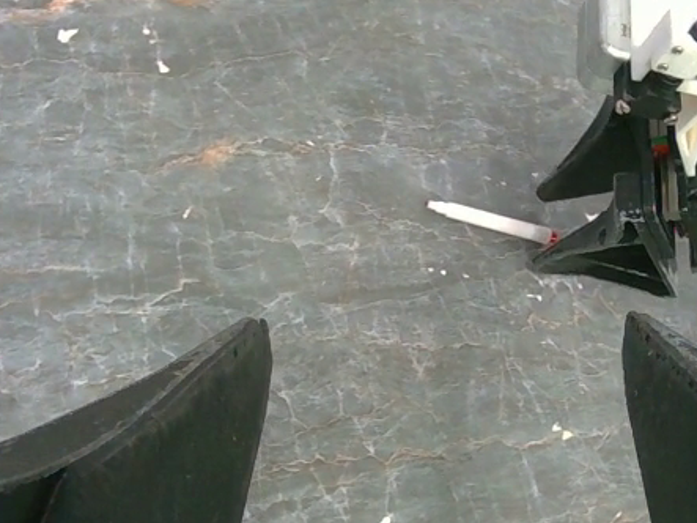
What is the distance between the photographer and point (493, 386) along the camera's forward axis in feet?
1.169

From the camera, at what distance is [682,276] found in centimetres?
42.4

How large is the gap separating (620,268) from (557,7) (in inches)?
9.58

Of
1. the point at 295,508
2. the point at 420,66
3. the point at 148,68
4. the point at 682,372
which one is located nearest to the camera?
the point at 682,372

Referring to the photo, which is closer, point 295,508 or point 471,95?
point 295,508

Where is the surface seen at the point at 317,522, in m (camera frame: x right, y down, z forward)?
(-0.013, 0.115, 0.309)

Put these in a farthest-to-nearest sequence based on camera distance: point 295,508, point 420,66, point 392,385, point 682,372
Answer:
1. point 420,66
2. point 392,385
3. point 295,508
4. point 682,372

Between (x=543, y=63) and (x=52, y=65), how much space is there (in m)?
0.303

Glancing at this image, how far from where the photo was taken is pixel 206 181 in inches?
14.10

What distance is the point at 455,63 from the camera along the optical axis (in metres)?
0.438

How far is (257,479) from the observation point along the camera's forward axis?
0.309 meters

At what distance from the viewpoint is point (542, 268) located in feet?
1.273

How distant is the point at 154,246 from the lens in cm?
33.8

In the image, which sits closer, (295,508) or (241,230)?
(295,508)

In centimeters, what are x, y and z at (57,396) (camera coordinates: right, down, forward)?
(-11.8, 5.5, 30.2)

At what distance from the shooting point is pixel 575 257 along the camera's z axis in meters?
0.355

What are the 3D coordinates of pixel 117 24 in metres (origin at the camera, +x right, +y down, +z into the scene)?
(-0.120, -0.126, 0.379)

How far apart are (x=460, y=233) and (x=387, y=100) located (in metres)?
0.094

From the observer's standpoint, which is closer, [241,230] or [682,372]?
[682,372]

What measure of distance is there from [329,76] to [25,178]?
0.168 m

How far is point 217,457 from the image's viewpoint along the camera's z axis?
118mm

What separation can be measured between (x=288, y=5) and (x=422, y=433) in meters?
0.263

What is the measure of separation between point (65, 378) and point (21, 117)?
128mm
